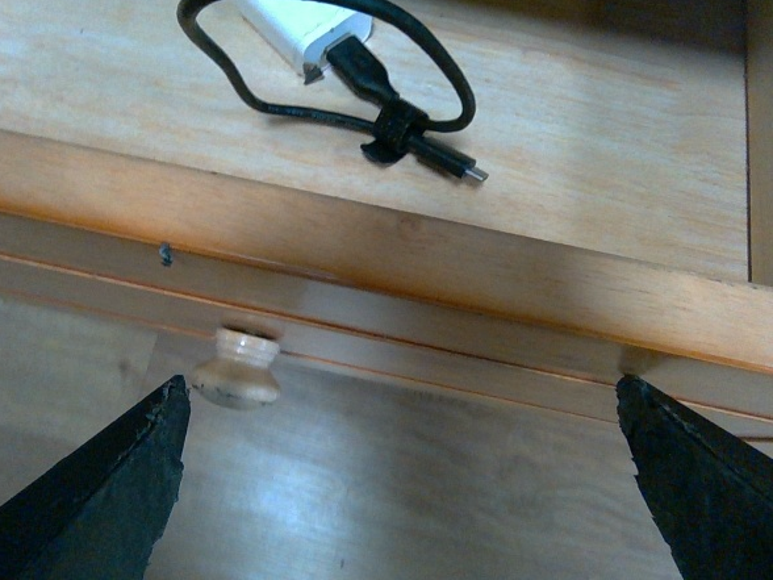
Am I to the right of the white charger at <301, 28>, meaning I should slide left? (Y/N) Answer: Y
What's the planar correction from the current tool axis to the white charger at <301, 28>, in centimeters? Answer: It's 3 cm to the left and 5 cm up.
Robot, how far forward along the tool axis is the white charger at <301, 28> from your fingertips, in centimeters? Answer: About 15 cm, forward only.
